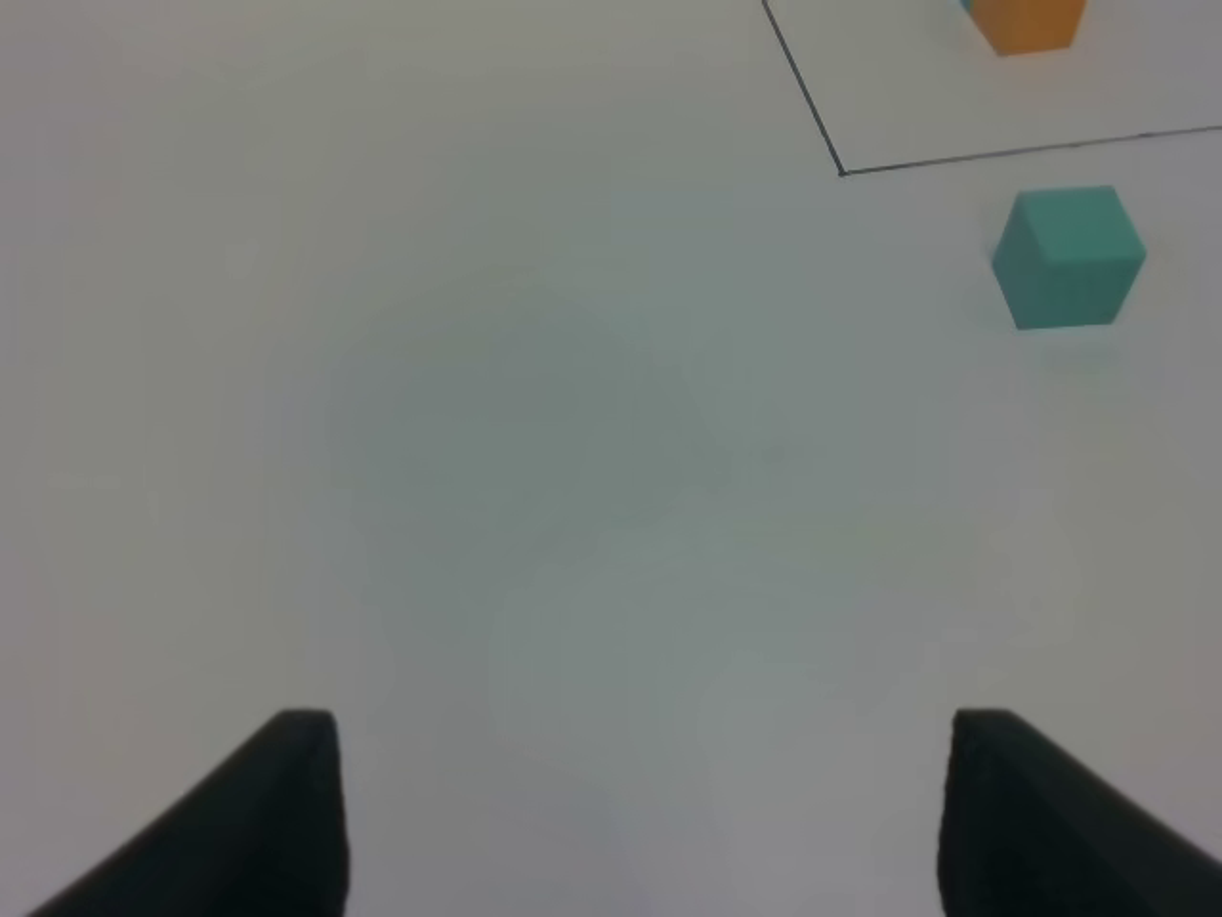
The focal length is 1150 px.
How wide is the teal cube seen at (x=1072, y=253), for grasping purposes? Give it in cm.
6.2 centimeters
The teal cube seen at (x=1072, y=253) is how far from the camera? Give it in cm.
46.1 centimeters
